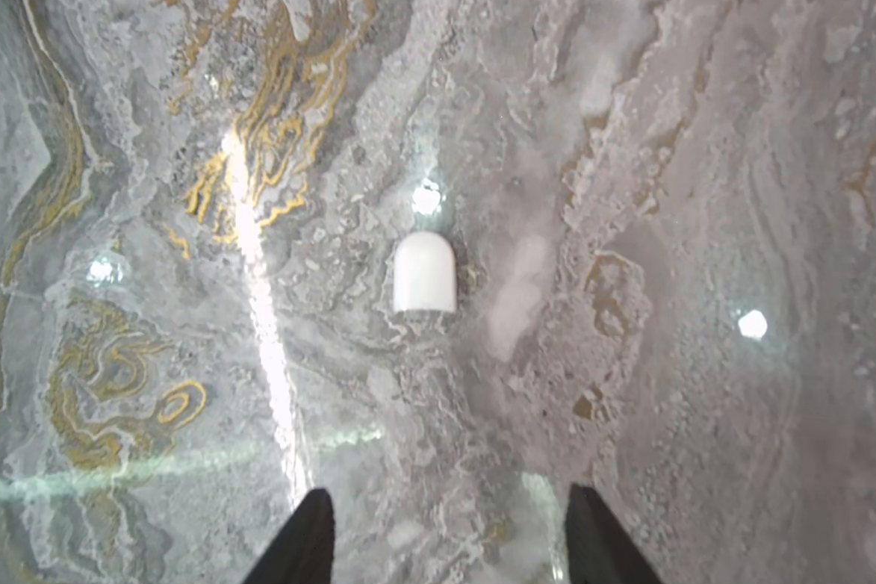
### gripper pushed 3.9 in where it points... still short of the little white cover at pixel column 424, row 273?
No

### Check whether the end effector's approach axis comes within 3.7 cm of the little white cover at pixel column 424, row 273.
Yes

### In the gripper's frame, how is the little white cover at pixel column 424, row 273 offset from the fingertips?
0.2 in left; 0.8 in up; 1.9 in forward

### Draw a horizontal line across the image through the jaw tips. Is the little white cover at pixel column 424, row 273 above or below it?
Above

